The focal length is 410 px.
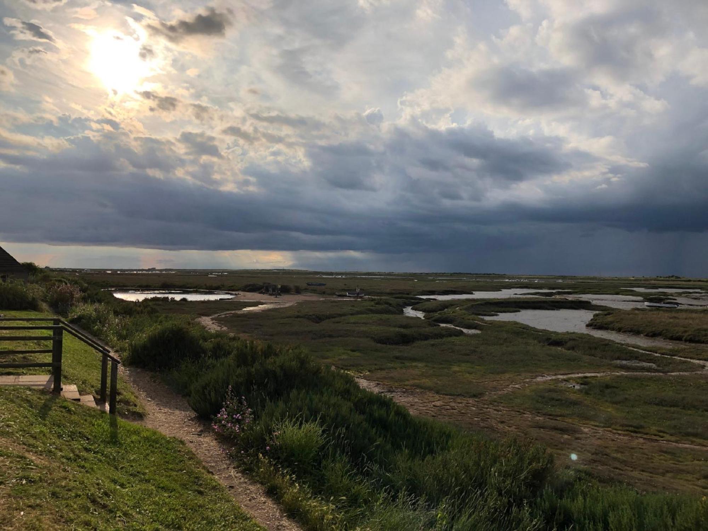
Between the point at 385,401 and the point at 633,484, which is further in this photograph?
the point at 385,401

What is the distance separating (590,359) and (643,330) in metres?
19.3

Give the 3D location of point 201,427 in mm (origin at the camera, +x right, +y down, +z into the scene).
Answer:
(-4308, 4579, 11617)

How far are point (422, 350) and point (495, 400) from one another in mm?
11758

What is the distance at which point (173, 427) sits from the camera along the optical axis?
11383mm

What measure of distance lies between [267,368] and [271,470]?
5.61m

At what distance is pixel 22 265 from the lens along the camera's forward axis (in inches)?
1604

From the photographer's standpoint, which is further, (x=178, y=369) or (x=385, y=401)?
(x=178, y=369)

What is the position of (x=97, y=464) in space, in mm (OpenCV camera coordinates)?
(-4506, 3498, 7203)

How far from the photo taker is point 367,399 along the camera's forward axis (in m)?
13.9

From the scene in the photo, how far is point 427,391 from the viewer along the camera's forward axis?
67.3ft

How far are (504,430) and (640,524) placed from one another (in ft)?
25.6

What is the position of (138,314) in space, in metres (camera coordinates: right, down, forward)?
(-15.52, 3.53, 29.55)

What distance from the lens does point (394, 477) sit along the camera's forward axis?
8.75m

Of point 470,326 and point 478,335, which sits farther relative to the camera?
point 470,326

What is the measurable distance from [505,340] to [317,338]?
16059 mm

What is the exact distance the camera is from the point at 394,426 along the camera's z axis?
1238 cm

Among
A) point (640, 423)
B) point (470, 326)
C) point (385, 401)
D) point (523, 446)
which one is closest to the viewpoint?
point (523, 446)

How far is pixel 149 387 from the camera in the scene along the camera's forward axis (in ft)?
50.8

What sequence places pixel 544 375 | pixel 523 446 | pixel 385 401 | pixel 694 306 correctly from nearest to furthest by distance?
pixel 523 446 < pixel 385 401 < pixel 544 375 < pixel 694 306

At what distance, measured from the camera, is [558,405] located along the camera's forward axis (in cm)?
1914

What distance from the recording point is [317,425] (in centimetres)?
999

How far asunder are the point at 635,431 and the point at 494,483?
462 inches
